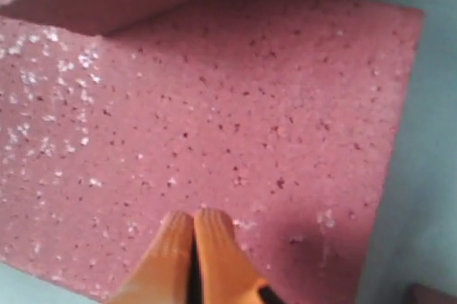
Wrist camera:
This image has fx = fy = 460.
**From the tips of the fingers, how far is it to the brick @ <249, 103>? Reply in plain English.**
The separation between the fingertips and the brick @ <249, 103> measures 4.9 centimetres.

